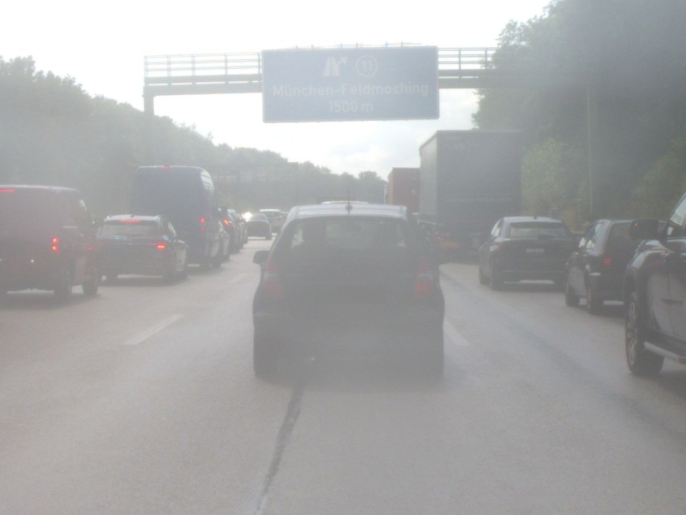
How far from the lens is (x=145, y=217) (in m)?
37.8

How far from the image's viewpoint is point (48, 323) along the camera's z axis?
81.2 ft

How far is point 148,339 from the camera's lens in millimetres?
21579

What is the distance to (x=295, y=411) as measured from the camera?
1399 centimetres

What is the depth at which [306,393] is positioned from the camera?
1587cm
